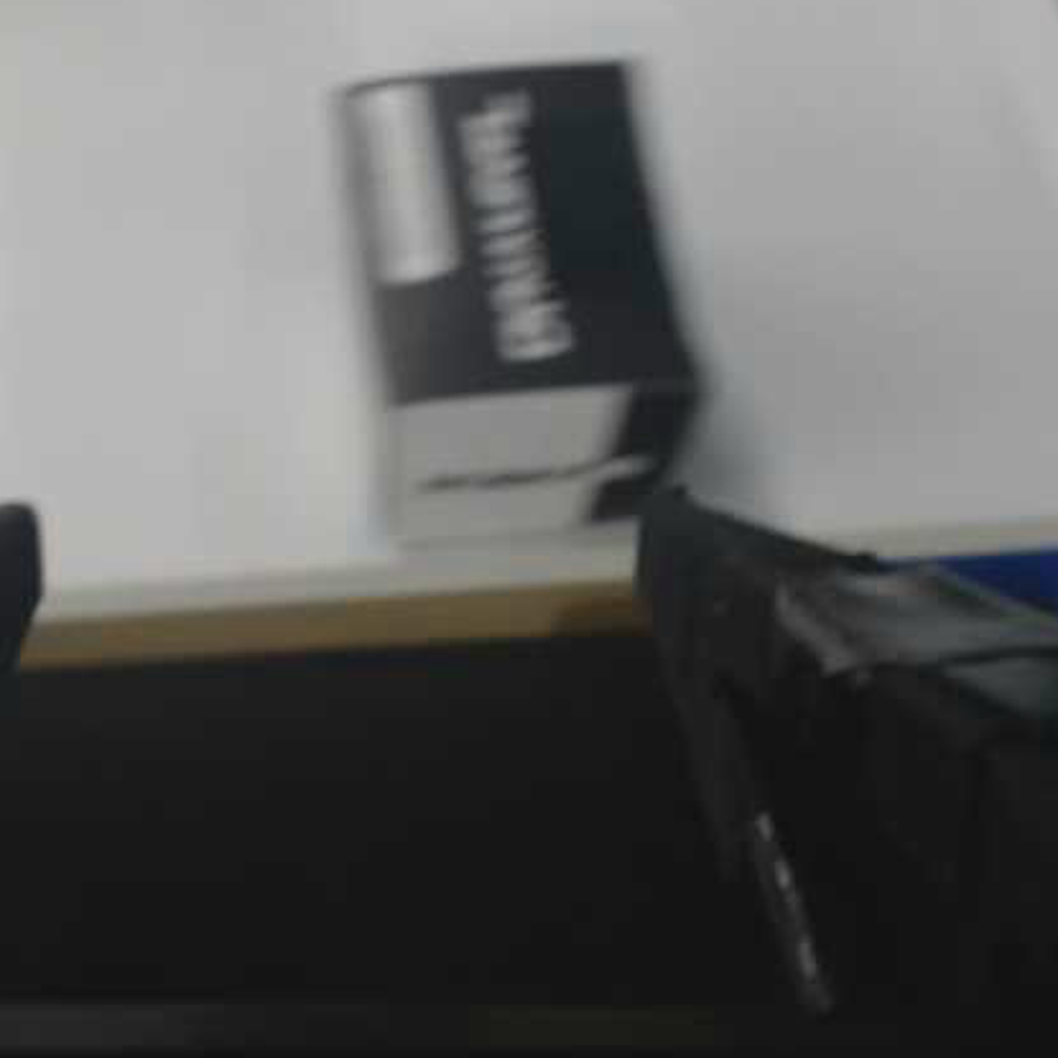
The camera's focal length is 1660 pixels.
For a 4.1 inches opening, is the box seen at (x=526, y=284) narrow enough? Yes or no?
yes
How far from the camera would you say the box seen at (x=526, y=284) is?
9.8 inches
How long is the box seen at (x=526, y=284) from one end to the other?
3.1 inches
